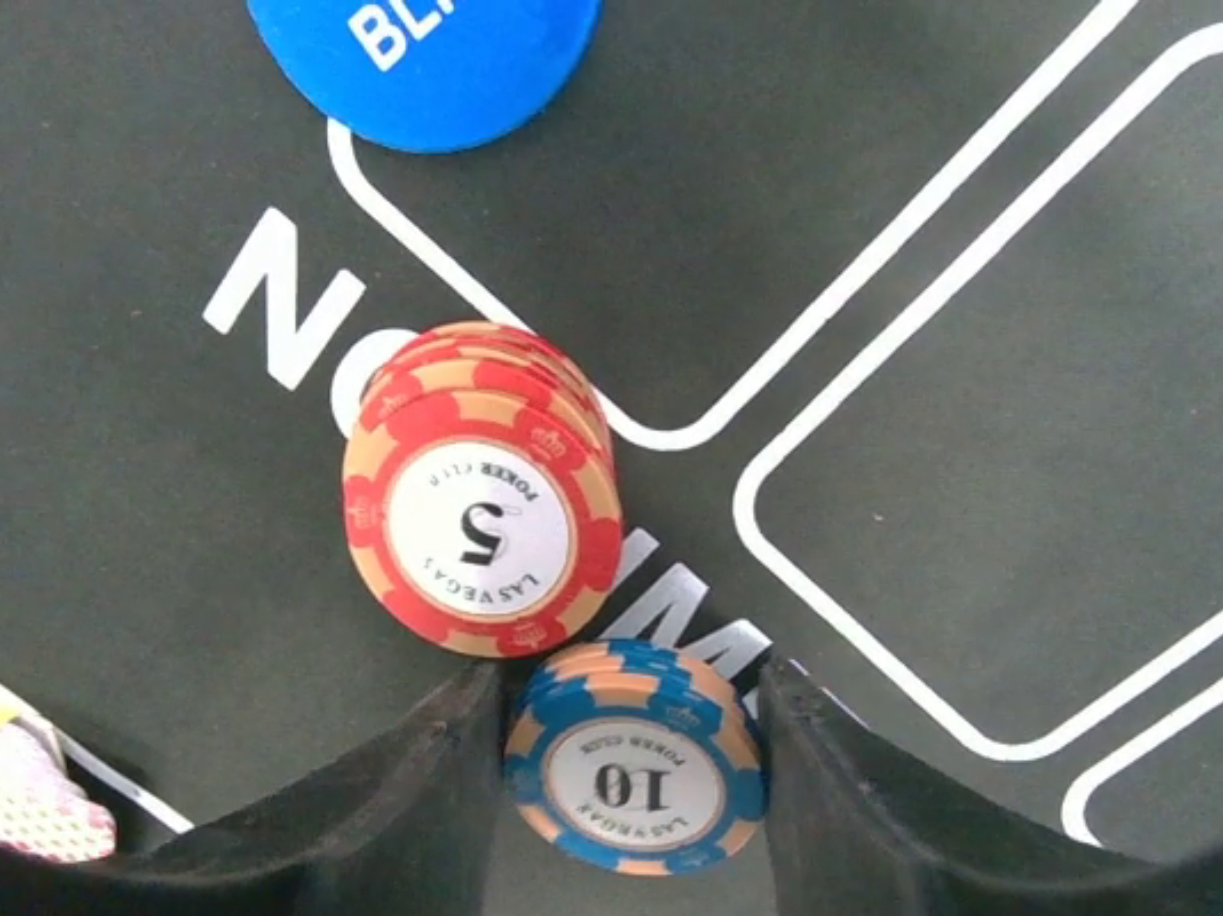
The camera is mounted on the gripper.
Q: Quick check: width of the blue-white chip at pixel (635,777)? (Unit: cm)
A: 3.9 centimeters
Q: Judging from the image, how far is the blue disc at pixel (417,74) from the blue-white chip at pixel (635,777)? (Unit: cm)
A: 10.2 centimeters
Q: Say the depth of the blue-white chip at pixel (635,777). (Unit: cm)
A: 13.4 centimeters
